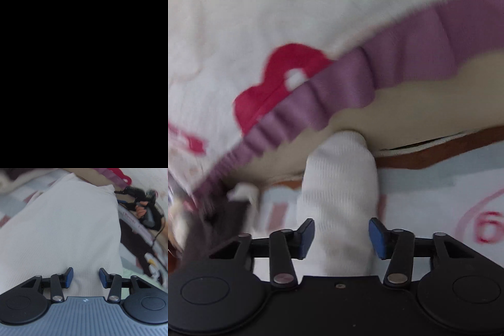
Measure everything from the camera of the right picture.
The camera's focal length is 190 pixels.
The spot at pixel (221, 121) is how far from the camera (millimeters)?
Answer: Around 202 mm.
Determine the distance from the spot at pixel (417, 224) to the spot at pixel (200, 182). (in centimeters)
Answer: Roughly 56.4 cm in a straight line.
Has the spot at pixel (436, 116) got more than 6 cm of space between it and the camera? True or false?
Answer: True.
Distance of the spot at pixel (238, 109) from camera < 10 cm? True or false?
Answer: False.
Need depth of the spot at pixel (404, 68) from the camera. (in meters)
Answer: 0.102 m from the camera.
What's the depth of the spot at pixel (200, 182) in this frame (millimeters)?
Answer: Depth: 466 mm.
